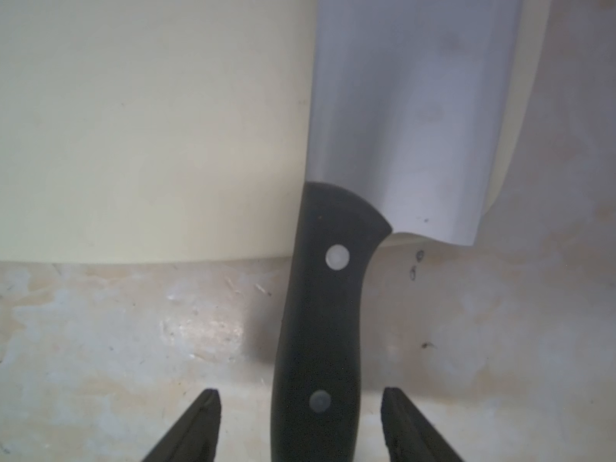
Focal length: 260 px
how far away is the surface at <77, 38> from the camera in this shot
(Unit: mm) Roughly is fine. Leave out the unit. 90
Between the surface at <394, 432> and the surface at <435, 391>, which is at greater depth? surface at <435, 391>
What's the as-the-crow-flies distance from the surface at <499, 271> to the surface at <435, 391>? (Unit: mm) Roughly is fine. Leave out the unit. 53
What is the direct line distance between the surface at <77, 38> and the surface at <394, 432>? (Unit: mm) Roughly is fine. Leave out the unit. 163
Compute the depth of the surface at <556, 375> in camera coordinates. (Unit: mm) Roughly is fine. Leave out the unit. 106
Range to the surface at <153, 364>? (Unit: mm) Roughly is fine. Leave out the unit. 111
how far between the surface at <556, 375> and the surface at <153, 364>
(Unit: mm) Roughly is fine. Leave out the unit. 170
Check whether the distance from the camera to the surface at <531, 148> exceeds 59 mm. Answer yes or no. Yes.
